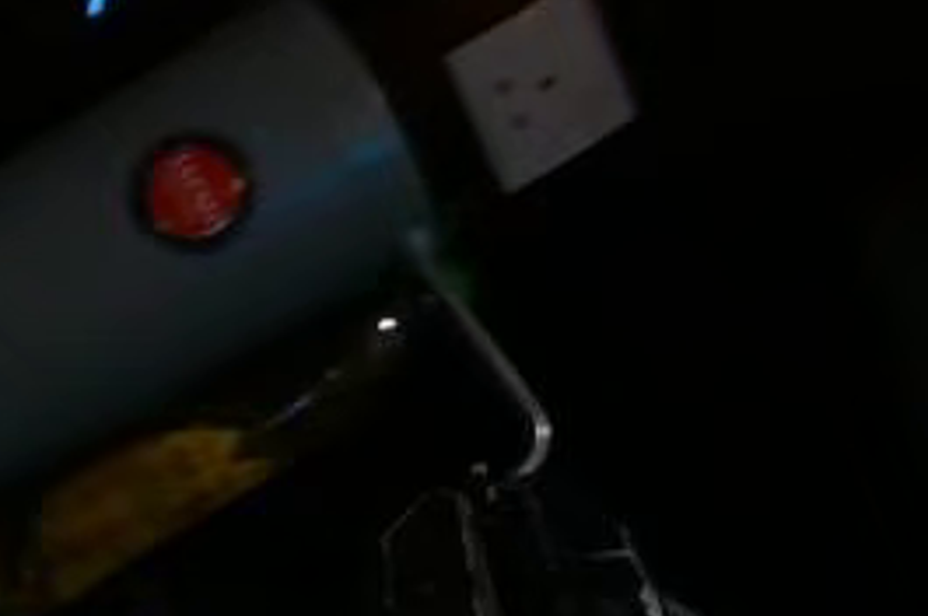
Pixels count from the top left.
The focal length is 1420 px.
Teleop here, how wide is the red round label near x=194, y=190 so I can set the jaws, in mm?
Just about 43 millimeters.
